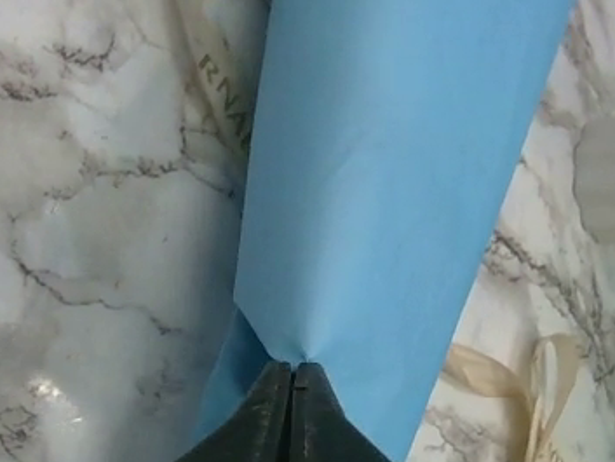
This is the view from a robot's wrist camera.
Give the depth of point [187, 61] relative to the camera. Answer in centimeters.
Somewhere near 21.4 centimeters.
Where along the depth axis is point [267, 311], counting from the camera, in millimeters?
I'd estimate 168 millimeters.
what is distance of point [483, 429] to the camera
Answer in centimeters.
Depth: 32.6 centimeters.
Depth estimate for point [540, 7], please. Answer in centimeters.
Point [540, 7] sits about 24.8 centimeters away.
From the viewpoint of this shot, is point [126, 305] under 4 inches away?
no
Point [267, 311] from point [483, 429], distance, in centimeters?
Roughly 20.0 centimeters in a straight line.
